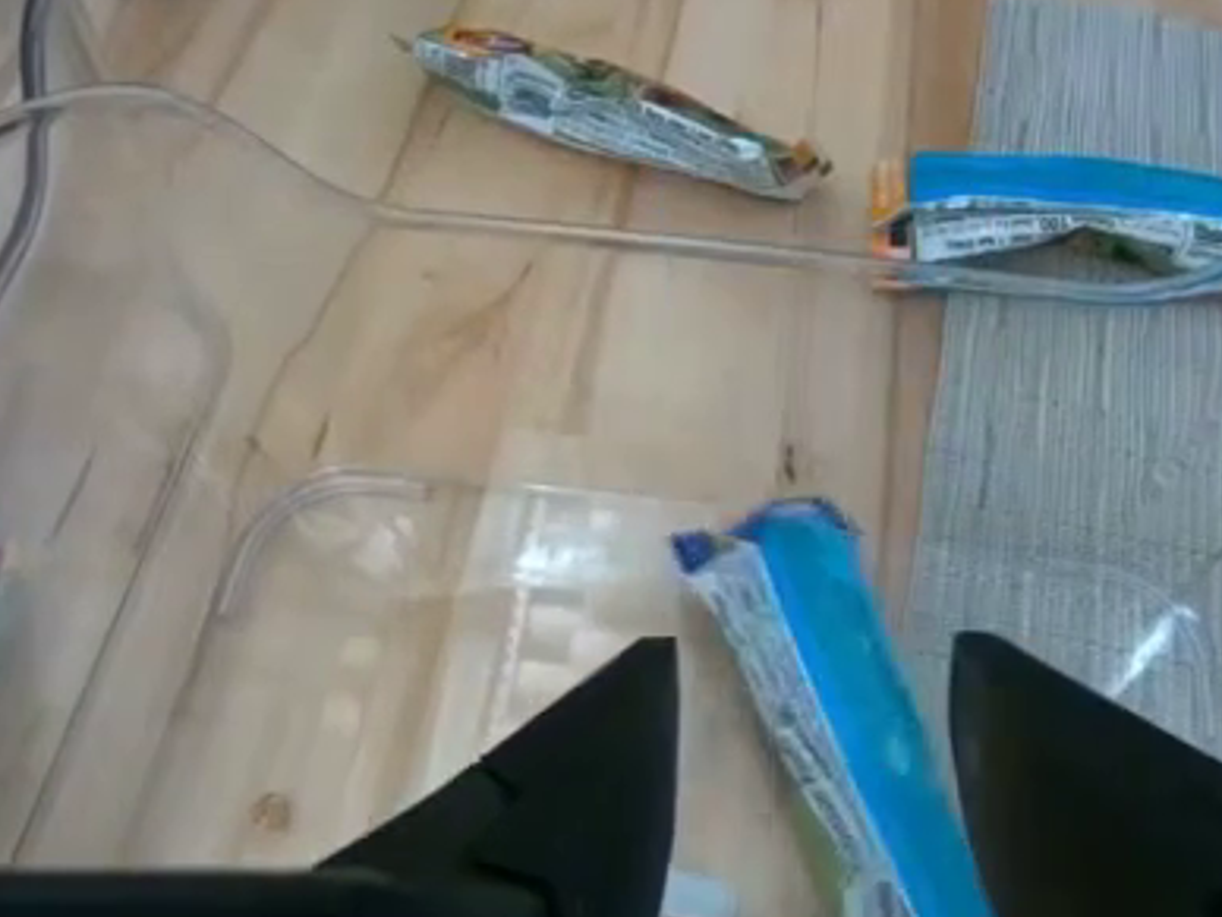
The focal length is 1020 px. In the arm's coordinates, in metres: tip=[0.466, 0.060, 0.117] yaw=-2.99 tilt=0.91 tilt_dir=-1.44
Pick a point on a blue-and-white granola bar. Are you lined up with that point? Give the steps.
Blue-and-white granola bar: pixel (845, 757)
Where the gripper would land if it went straight down: (767, 905)
Offset right in the image: about 0.015 m
Offset up in the image: about 0.023 m
Image right, in the arm's axes = (cos(yaw), sin(yaw)) = (cos(-2.99), sin(-2.99)) = (-0.989, -0.151)
Image up, in the arm's axes = (-sin(yaw), cos(yaw)) = (0.151, -0.989)
Move = offset right * image right + offset up * image up = 0.015 * (-0.989, -0.151) + 0.023 * (0.151, -0.989) = (-0.011, -0.025) m
Goal = tip + move = (0.466, 0.060) + (-0.011, -0.025) = (0.455, 0.035) m
Distance to move = sqrt((-0.011)^2 + (-0.025)^2) = 0.027 m
Lined up (within 0.02 m)? 0.027 >= 0.02, so no
